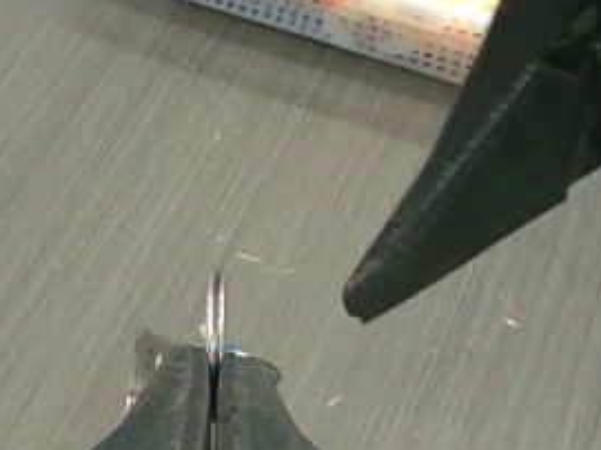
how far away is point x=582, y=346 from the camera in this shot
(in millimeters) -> 601 millimeters.
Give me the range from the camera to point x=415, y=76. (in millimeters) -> 727 millimeters.
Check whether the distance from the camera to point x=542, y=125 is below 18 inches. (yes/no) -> Yes.
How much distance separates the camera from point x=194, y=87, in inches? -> 28.2 inches.
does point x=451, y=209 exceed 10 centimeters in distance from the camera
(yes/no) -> Yes.
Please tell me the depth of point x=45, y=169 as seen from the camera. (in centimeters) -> 66.8 centimeters.
